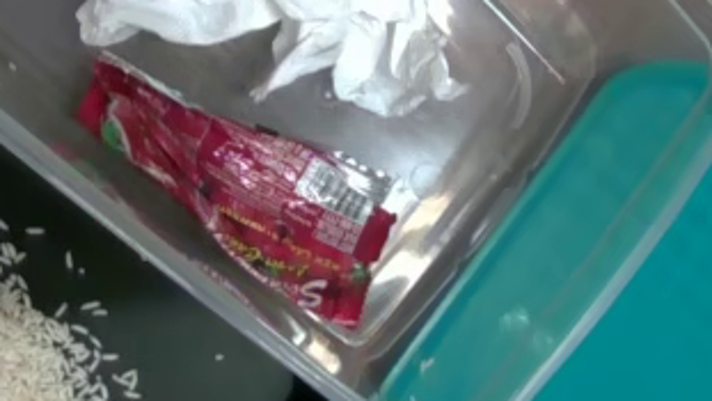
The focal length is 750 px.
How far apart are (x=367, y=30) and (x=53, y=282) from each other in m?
0.161

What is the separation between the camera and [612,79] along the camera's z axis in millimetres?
346

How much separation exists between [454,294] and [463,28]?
11.8cm

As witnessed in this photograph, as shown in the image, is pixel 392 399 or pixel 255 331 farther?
pixel 392 399

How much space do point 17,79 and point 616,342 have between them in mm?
298

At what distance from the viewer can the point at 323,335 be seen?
1.047 ft

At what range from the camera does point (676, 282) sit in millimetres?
378

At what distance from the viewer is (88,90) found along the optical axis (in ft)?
0.878

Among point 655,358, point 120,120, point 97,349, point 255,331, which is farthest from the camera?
point 655,358

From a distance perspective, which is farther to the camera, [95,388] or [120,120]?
[95,388]

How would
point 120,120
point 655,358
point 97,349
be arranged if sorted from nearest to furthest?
1. point 120,120
2. point 97,349
3. point 655,358

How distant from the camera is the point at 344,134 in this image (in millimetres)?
319

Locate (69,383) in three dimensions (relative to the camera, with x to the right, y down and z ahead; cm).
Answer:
(-11.8, 7.5, 29.9)

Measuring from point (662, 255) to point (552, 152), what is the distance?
8.5 centimetres

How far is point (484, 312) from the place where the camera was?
340mm

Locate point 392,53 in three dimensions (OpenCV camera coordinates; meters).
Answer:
(0.014, -0.058, 0.297)

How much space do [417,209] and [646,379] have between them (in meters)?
0.151

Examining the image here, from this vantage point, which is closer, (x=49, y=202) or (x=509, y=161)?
(x=49, y=202)

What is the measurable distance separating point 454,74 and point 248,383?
16.3 cm

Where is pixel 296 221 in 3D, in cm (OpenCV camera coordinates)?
(-2.5, 0.8, 30.5)

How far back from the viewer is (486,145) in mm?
340

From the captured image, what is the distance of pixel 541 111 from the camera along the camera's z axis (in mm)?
345

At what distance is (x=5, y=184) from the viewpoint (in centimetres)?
28.7
